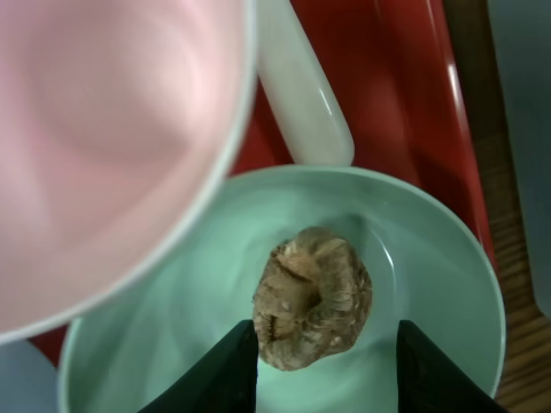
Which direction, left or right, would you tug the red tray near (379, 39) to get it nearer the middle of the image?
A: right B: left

B

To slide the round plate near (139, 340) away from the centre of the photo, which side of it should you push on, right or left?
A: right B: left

A

